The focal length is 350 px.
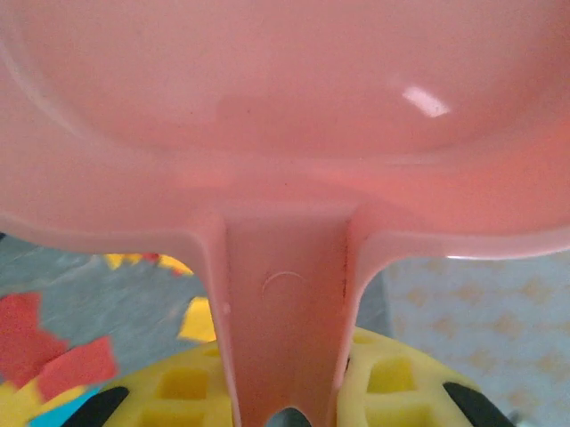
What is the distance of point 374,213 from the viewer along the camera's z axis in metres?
0.06

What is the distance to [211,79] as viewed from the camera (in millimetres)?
75

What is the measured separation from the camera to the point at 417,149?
0.260ft

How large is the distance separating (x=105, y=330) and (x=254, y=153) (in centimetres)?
36.3

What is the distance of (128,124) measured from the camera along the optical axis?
78mm

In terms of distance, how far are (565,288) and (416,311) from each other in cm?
29.4

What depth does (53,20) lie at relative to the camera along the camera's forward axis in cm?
6.9

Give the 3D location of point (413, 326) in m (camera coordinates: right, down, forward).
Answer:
(0.317, 0.268, 0.830)

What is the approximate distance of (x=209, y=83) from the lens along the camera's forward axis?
75 millimetres

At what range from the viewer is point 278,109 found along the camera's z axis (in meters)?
0.08

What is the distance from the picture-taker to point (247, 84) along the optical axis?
0.07 metres

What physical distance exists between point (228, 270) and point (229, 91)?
0.04 metres

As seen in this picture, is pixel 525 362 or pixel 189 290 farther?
pixel 525 362

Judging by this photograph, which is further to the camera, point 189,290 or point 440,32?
point 189,290

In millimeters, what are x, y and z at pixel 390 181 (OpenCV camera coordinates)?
(23, -7, 72)

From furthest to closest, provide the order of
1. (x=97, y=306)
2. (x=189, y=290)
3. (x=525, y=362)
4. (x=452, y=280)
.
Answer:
(x=452, y=280), (x=525, y=362), (x=189, y=290), (x=97, y=306)

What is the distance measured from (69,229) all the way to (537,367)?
2.796 ft

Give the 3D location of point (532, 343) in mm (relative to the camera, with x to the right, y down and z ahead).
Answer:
(488, 252, 673)

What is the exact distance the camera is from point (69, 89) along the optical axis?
74 mm

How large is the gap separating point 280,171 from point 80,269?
0.36 metres

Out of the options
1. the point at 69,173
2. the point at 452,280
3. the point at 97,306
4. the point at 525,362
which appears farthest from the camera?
the point at 452,280

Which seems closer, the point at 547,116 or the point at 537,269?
the point at 547,116
